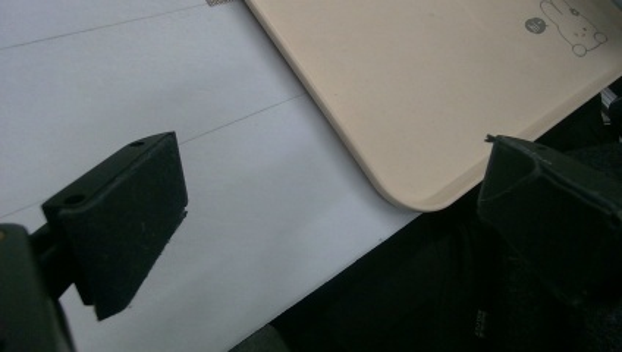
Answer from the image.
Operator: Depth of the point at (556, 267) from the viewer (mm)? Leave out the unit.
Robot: 68
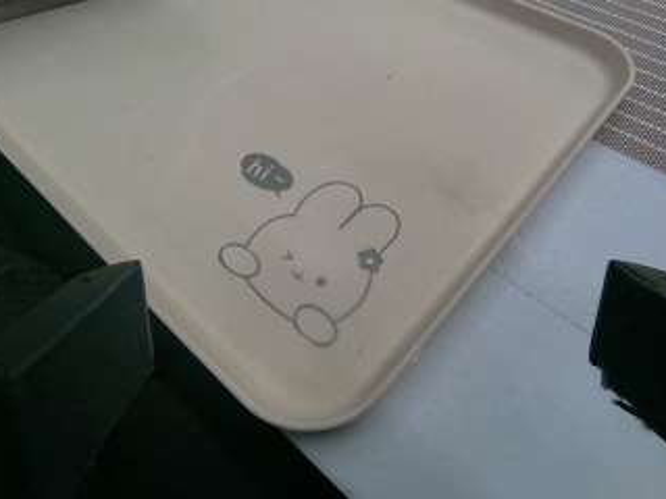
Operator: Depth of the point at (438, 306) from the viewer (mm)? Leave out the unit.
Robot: 187
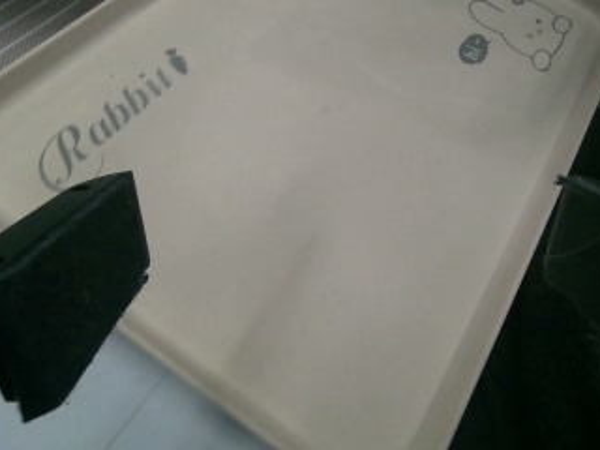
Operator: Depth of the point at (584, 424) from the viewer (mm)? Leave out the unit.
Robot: 199
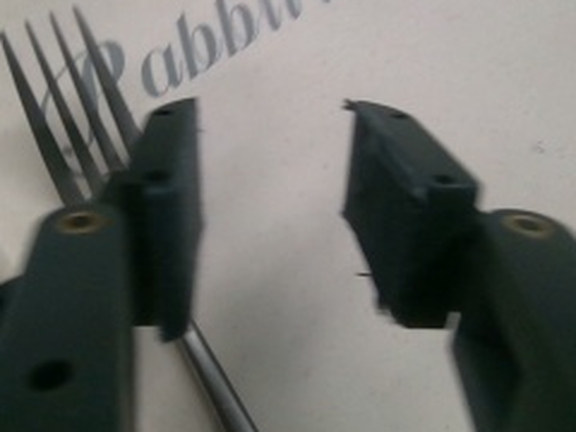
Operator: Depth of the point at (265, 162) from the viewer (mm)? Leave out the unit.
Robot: 139
